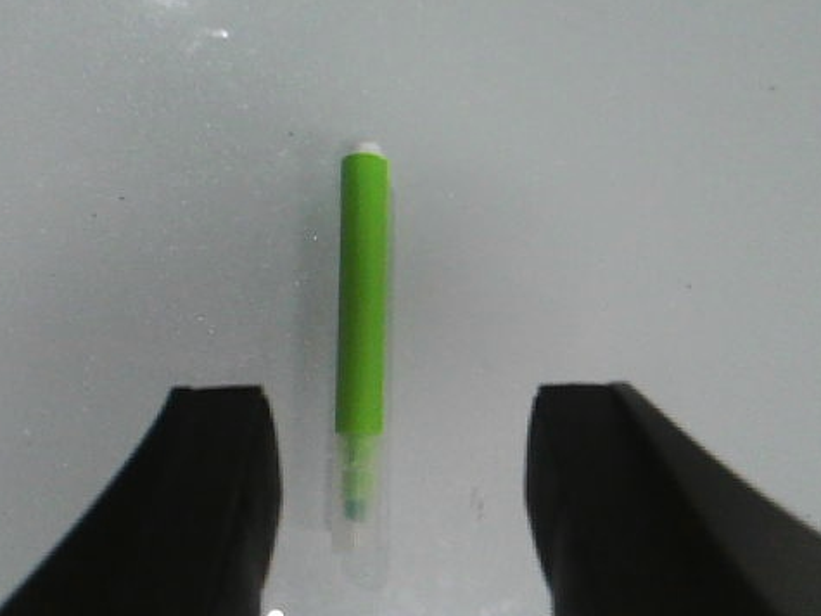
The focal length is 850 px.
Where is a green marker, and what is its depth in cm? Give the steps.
Location: (365, 172)
Endpoints: (358, 521), (367, 144)
Size in pixels = sqrt((367 - 358)^2 + (521 - 144)^2) = 377 px
True size ≈ 12.6 cm
Distance = focal length * true size / size in pixels = 850 * 12.6 / 377 = 28.4 cm
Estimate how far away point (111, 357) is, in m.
0.282
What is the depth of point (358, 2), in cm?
31.7
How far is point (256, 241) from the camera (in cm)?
29.4
